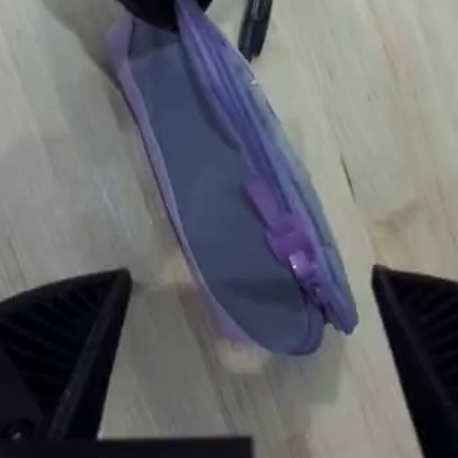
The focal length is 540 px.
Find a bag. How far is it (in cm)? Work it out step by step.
Pixel: (240, 196)
Opposite edges: (174, 33), (302, 354)
Size in the image = √((302 - 174)² + (354 - 33)²) = 346 px
True size ≈ 17.4 cm
Depth = focal length · true size / size in the image = 540 · 17.4 / 346 = 27.2 cm
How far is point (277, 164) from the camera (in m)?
0.254
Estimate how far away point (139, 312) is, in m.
0.337
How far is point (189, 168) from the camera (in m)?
0.287
